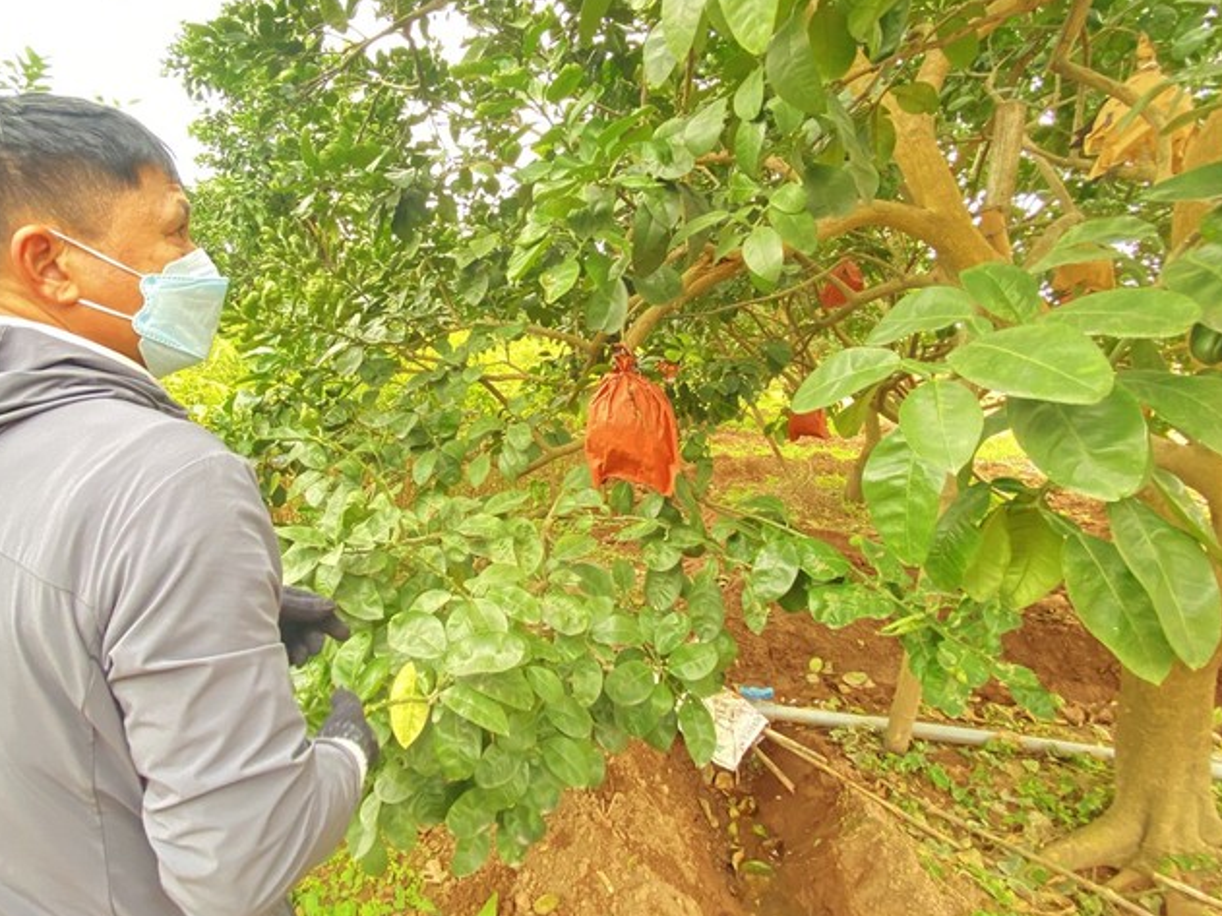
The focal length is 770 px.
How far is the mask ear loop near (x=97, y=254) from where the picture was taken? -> Approx. 70.9 cm
